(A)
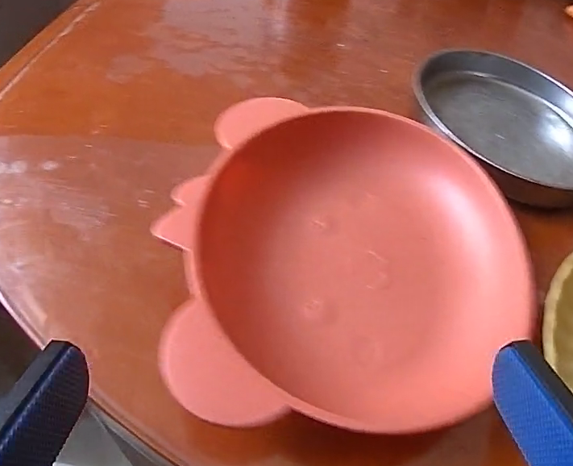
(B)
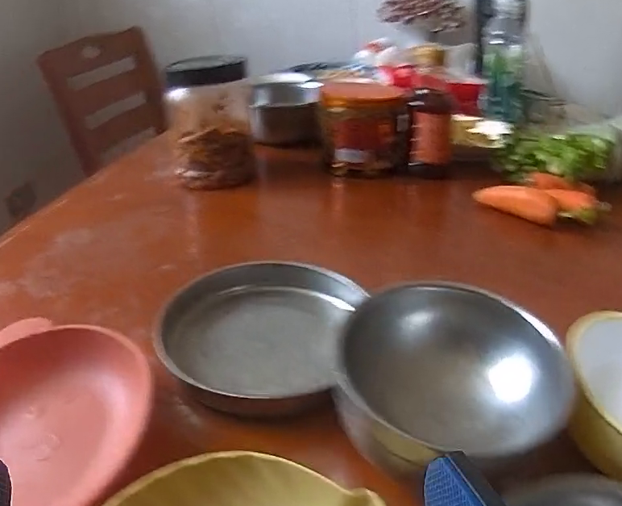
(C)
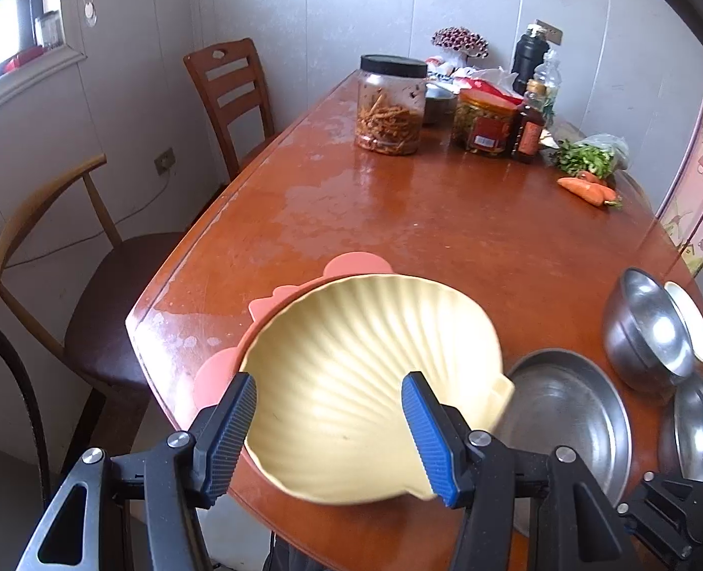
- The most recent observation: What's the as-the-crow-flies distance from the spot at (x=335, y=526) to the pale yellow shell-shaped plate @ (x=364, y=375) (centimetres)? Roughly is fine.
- I'd say 9 cm.
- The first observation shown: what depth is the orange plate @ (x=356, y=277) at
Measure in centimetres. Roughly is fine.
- 20 cm.
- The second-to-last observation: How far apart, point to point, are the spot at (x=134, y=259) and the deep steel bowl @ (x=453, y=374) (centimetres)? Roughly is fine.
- Estimated: 28 cm.
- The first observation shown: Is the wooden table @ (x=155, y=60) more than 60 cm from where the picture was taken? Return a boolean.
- False
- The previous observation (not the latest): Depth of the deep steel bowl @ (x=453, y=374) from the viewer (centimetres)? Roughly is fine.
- I'd estimate 25 cm.
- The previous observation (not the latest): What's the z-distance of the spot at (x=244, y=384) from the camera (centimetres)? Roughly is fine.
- 28 cm.
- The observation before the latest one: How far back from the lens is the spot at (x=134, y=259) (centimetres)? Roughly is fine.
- 41 cm or so.
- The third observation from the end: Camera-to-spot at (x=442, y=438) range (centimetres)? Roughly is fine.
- Estimated at 17 cm.
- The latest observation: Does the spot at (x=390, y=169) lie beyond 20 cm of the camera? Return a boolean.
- True
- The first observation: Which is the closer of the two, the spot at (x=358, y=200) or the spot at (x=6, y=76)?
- The spot at (x=358, y=200), by the look of it.
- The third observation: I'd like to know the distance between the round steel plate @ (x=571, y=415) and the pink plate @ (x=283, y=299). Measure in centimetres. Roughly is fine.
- Roughly 23 cm.
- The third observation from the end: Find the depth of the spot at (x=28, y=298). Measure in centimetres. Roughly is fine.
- Close to 18 cm.
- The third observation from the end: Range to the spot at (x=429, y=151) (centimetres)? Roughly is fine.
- Estimated at 23 cm.
